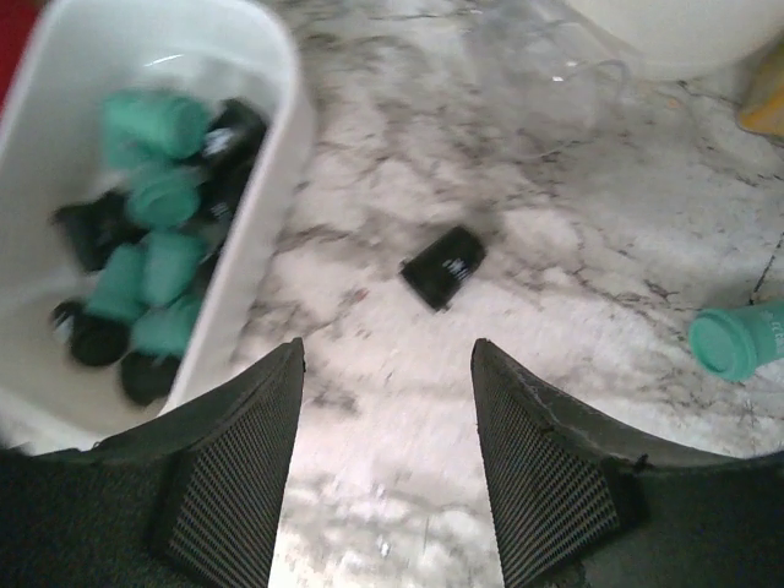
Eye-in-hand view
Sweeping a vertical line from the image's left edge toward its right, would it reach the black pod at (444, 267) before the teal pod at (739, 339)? Yes.
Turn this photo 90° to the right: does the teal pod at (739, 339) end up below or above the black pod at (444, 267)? Below.
